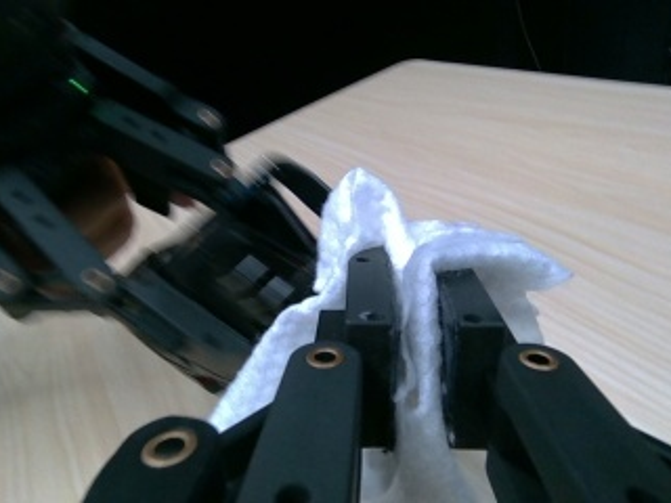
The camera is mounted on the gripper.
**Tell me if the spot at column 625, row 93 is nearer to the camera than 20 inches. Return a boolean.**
True

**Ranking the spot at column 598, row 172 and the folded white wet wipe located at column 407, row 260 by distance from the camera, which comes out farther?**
The spot at column 598, row 172.

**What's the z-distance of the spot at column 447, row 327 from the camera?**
78 millimetres.

